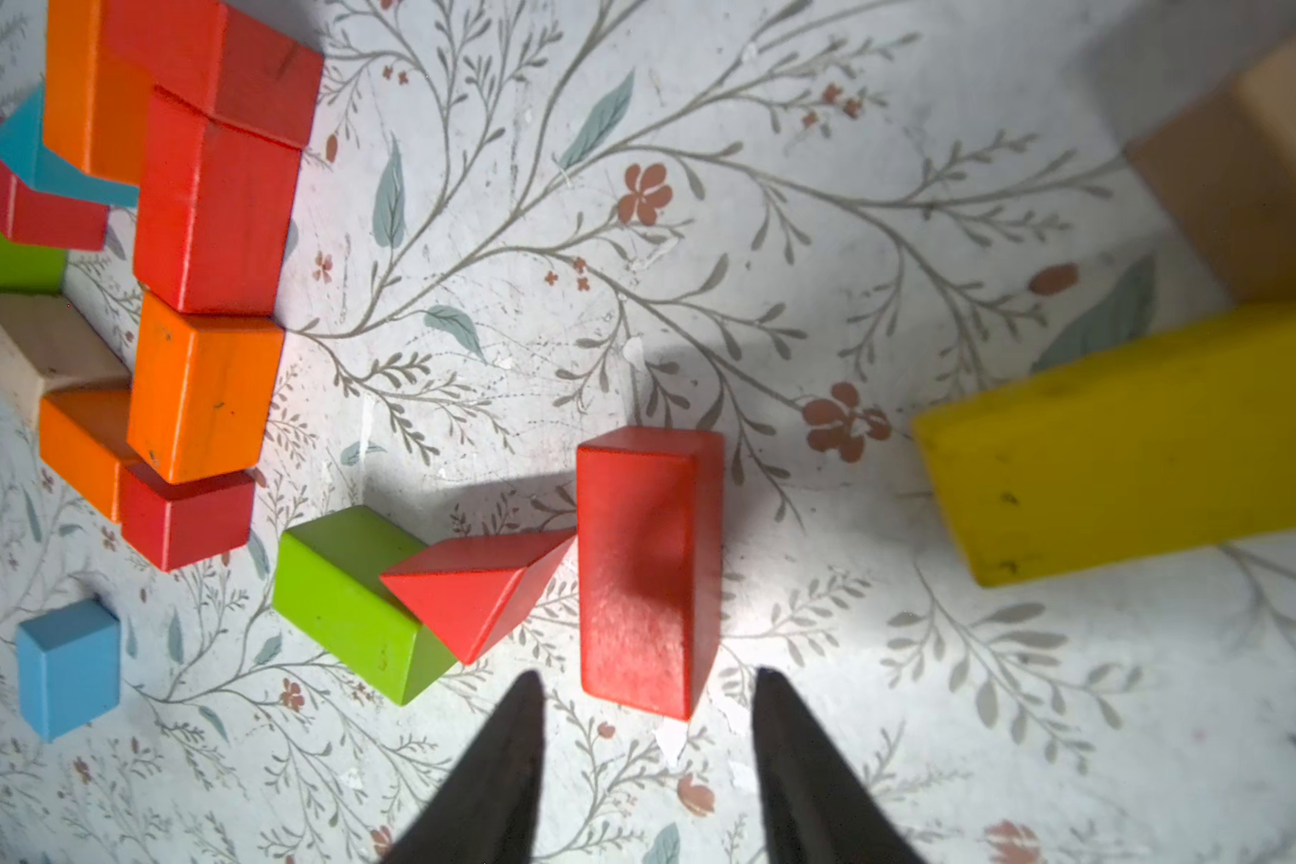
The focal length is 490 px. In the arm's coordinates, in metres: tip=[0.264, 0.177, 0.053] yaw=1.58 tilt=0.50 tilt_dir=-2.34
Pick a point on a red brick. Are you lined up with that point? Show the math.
Red brick: at (645, 569)
Where the gripper would land: (684, 655)
Gap right in the picture ≈ -0.009 m
Gap up in the picture ≈ 0.017 m
Picture right, in the arm's axes = (cos(yaw), sin(yaw)) = (cos(1.58), sin(1.58)) = (-0.009, 1.000)
Picture up, in the arm's axes = (-sin(yaw), cos(yaw)) = (-1.000, -0.009)
Move = gap right × picture right + gap up × picture up = -0.009 × (-0.009, 1.000) + 0.017 × (-1.000, -0.009) = (-0.017, -0.009) m
New position = tip + move = (0.264, 0.177) + (-0.017, -0.009) = (0.247, 0.168) m
Length of the move = √((-0.017)² + (-0.009)²) = 0.019 m
Lined up (within 0.02 m)? 0.019 < 0.02, so yes
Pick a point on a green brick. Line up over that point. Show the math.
Green brick: at (345, 598)
Where the gripper would land: (684, 655)
Gap right in the picture ≈ -0.109 m
Gap up in the picture ≈ -0.007 m, ignoring height (the point only appears above the landing spot because of the viewpoint)
Picture right, in the arm's axes = (cos(yaw), sin(yaw)) = (cos(1.58), sin(1.58)) = (-0.009, 1.000)
Picture up, in the arm's axes = (-sin(yaw), cos(yaw)) = (-1.000, -0.009)
Move = gap right × picture right + gap up × picture up = -0.109 × (-0.009, 1.000) + (-0.007) × (-1.000, -0.009) = (0.008, -0.109) m
New position = tip + move = (0.264, 0.177) + (0.008, -0.109) = (0.272, 0.068) m
Length of the move = √(0.008² + (-0.109)²) = 0.109 m
Lined up to begin with (within 0.02 m)? 0.109 ≥ 0.02, so no
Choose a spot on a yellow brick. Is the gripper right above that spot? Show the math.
Yellow brick: at (1137, 433)
Where the gripper would land: (684, 655)
Gap right in the picture ≈ 0.077 m
Gap up in the picture ≈ 0.050 m
Picture right, in the arm's axes = (cos(yaw), sin(yaw)) = (cos(1.58), sin(1.58)) = (-0.009, 1.000)
Picture up, in the arm's axes = (-sin(yaw), cos(yaw)) = (-1.000, -0.009)
Move = gap right × picture right + gap up × picture up = 0.077 × (-0.009, 1.000) + 0.050 × (-1.000, -0.009) = (-0.051, 0.077) m
New position = tip + move = (0.264, 0.177) + (-0.051, 0.077) = (0.213, 0.254) m
Length of the move = √((-0.051)² + 0.077²) = 0.092 m
Lined up (within 0.02 m)? 0.092 ≥ 0.02, so no
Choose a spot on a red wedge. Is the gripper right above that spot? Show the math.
Red wedge: at (471, 592)
Where the gripper would land: (684, 655)
Gap right in the picture ≈ -0.061 m
Gap up in the picture ≈ 0.003 m
Picture right, in the arm's axes = (cos(yaw), sin(yaw)) = (cos(1.58), sin(1.58)) = (-0.009, 1.000)
Picture up, in the arm's axes = (-sin(yaw), cos(yaw)) = (-1.000, -0.009)
Move = gap right × picture right + gap up × picture up = -0.061 × (-0.009, 1.000) + 0.003 × (-1.000, -0.009) = (-0.002, -0.061) m
New position = tip + move = (0.264, 0.177) + (-0.002, -0.061) = (0.262, 0.116) m
Length of the move = √((-0.002)² + (-0.061)²) = 0.061 m
Lined up (within 0.02 m)? 0.061 ≥ 0.02, so no
